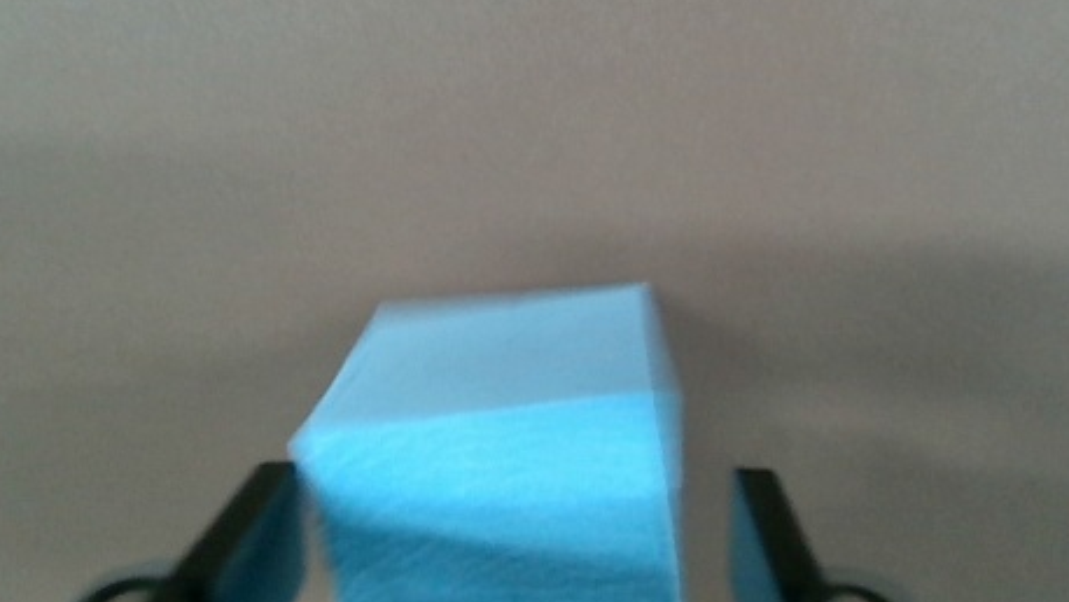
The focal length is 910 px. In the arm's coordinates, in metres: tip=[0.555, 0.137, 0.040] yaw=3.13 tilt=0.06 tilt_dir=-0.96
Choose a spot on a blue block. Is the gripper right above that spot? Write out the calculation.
Blue block: pixel (486, 456)
Where the gripper would land: (522, 502)
Offset right in the image ≈ -0.003 m
Offset up in the image ≈ 0.020 m
Image right, in the arm's axes = (cos(yaw), sin(yaw)) = (cos(3.13), sin(3.13)) = (-1.000, 0.012)
Image up, in the arm's axes = (-sin(yaw), cos(yaw)) = (-0.012, -1.000)
Move = offset right × image right + offset up × image up = -0.003 × (-1.000, 0.012) + 0.020 × (-0.012, -1.000) = (0.003, -0.020) m
Goal = tip + move = (0.555, 0.137) + (0.003, -0.020) = (0.558, 0.117) m
Distance to move = √(0.003² + (-0.020)²) = 0.02022 m
Lined up (within 0.02 m)? 0.02022 ≥ 0.02, so no
